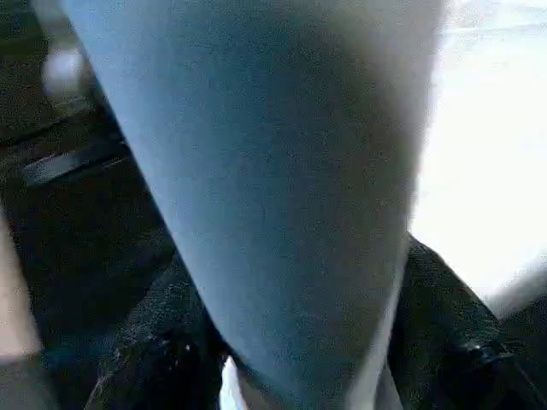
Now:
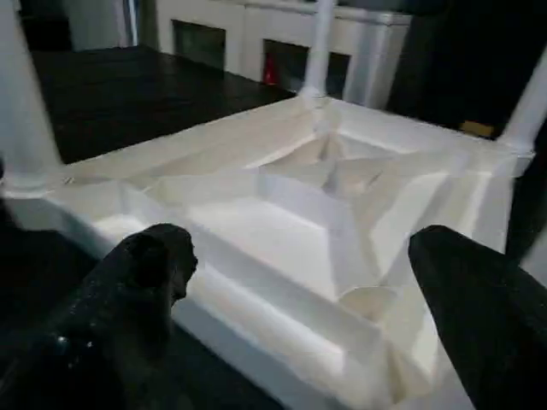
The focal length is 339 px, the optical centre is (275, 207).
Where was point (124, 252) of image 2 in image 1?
on the gripper
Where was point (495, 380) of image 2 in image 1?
on the gripper
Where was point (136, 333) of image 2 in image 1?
on the gripper
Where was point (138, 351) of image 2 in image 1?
on the gripper
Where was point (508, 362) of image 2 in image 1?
on the gripper
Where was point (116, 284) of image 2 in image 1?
on the gripper
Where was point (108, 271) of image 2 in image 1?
on the gripper
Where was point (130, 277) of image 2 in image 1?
on the gripper
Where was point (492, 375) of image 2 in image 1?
on the gripper
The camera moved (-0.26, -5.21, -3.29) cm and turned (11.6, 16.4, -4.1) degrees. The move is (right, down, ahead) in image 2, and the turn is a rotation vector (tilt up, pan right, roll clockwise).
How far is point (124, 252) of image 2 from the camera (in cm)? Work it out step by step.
In image 1: it moves with the camera, so can't triangulate
Depth by eye ≈ 8.0 cm
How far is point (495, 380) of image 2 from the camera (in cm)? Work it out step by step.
In image 1: it moves with the camera, so can't triangulate
Depth by eye ≈ 6.7 cm
